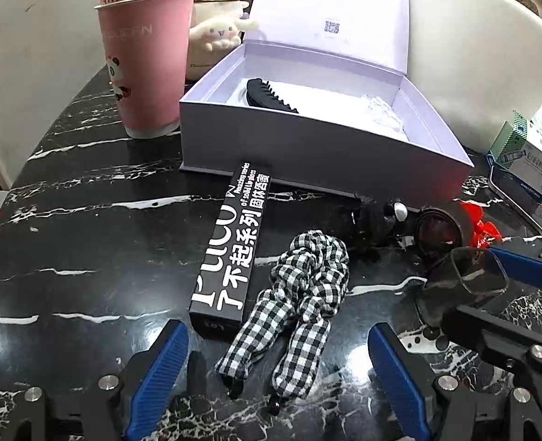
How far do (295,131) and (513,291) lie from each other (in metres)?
0.22

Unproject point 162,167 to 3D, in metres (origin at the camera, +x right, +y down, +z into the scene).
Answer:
(-0.087, -0.045, 0.217)

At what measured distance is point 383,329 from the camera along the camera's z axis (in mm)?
102

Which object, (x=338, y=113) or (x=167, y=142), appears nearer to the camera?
(x=167, y=142)

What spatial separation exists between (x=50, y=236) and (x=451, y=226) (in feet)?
0.90

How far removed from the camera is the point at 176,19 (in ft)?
0.57

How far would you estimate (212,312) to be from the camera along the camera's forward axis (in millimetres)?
121

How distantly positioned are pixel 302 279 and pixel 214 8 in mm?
329

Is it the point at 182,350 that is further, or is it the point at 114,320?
the point at 114,320

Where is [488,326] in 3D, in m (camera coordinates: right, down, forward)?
(0.092, 0.042, 0.088)

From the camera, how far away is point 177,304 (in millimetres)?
141

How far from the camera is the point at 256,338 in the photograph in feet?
0.37

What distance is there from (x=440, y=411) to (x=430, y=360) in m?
0.09

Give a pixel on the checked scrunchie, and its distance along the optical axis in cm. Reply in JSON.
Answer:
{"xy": [305, 296], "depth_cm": 13.0}

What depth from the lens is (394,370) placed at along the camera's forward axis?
81 millimetres

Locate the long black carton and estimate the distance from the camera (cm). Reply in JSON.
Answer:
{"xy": [230, 249], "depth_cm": 14.6}

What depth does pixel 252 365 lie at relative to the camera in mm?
115

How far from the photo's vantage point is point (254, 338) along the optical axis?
0.367 feet

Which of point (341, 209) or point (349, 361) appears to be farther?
point (341, 209)
